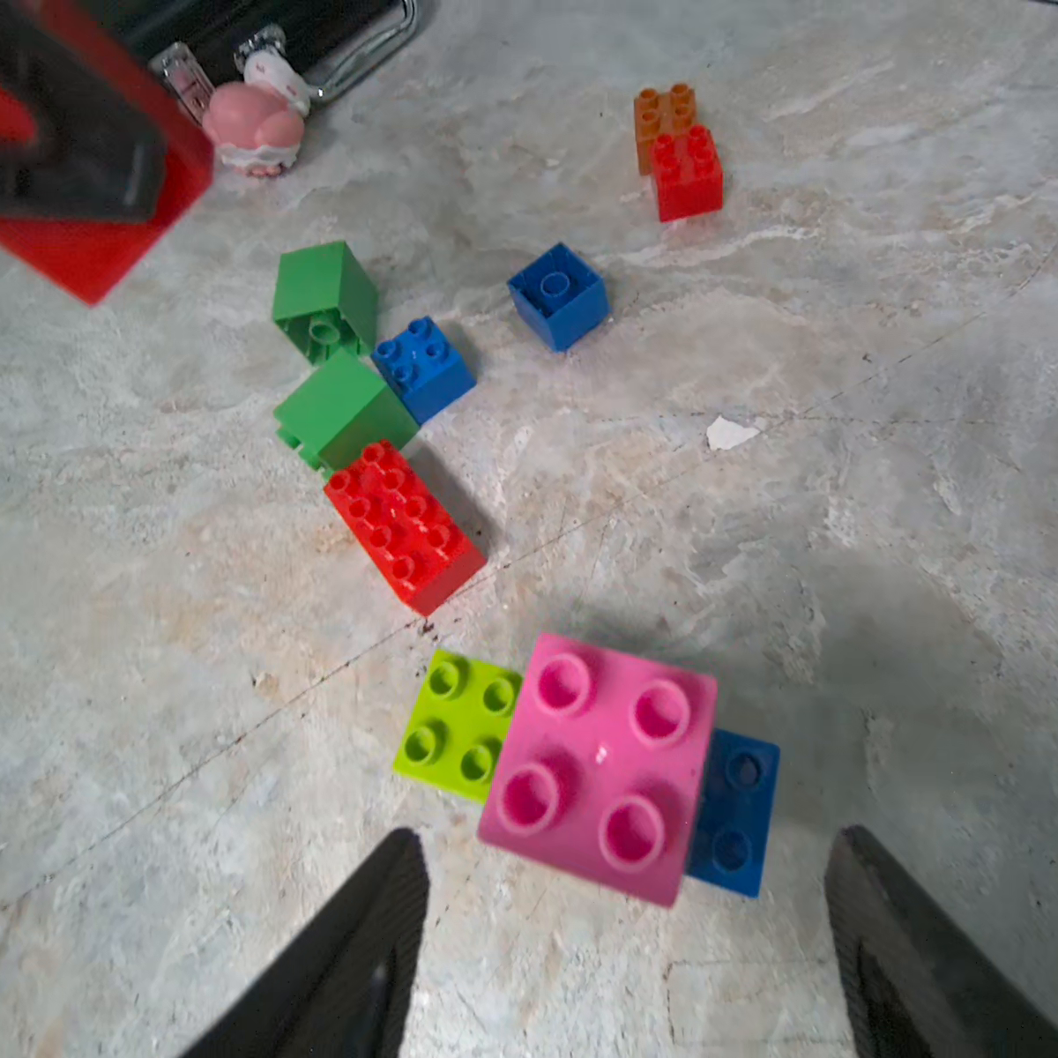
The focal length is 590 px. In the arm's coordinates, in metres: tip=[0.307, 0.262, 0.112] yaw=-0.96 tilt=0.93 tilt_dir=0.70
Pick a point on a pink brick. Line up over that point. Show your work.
Pink brick: at (603, 761)
Spot straight below the gripper: (620, 861)
Offset right in the image ≈ -0.003 m
Offset up in the image ≈ 0.015 m
Image right, in the arm's axes = (cos(yaw), sin(yaw)) = (cos(-0.96), sin(-0.96)) = (0.574, -0.819)
Image up, in the arm's axes = (-sin(yaw), cos(yaw)) = (0.819, 0.574)
Move = offset right × image right + offset up × image up = -0.003 × (0.574, -0.819) + 0.015 × (0.819, 0.574) = (0.011, 0.011) m
Goal = tip + move = (0.307, 0.262) + (0.011, 0.011) = (0.318, 0.273) m
Length of the move = √(0.011² + 0.011²) = 0.016 m
Lined up before the move (within 0.02 m)? 0.016 < 0.02, so yes
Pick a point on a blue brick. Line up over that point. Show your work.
Blue brick: at (735, 816)
Spot straight below the gripper: (620, 861)
Offset right in the image ≈ 0.024 m
Offset up in the image ≈ 0.009 m
Image right, in the arm's axes = (cos(yaw), sin(yaw)) = (cos(-0.96), sin(-0.96)) = (0.574, -0.819)
Image up, in the arm's axes = (-sin(yaw), cos(yaw)) = (0.819, 0.574)
Move = offset right × image right + offset up × image up = 0.024 × (0.574, -0.819) + 0.009 × (0.819, 0.574) = (0.021, -0.014) m
Goal = tip + move = (0.307, 0.262) + (0.021, -0.014) = (0.328, 0.248) m
Length of the move = √(0.021² + (-0.014)²) = 0.025 m
Lined up before the move (within 0.02 m)? 0.025 ≥ 0.02, so no
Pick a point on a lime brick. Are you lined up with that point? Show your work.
Lime brick: at (458, 724)
Spot straight below the gripper: (620, 861)
Offset right in the image ≈ -0.050 m
Offset up in the image ≈ 0.029 m
Image right, in the arm's axes = (cos(yaw), sin(yaw)) = (cos(-0.96), sin(-0.96)) = (0.574, -0.819)
Image up, in the arm's axes = (-sin(yaw), cos(yaw)) = (0.819, 0.574)
Move = offset right × image right + offset up × image up = -0.050 × (0.574, -0.819) + 0.029 × (0.819, 0.574) = (-0.005, 0.058) m
Goal = tip + move = (0.307, 0.262) + (-0.005, 0.058) = (0.302, 0.320) m
Length of the move = √((-0.005)² + 0.058²) = 0.058 m
Lined up (within 0.02 m)? 0.058 ≥ 0.02, so no
